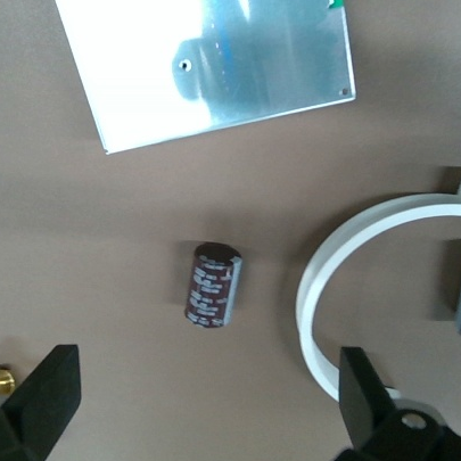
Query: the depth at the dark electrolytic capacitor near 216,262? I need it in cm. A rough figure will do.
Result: About 26 centimeters from the camera.
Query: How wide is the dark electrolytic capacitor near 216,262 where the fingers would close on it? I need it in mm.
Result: Around 28 millimeters across.
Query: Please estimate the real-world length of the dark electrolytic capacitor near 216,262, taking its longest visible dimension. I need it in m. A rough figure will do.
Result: 0.05 meters end to end.
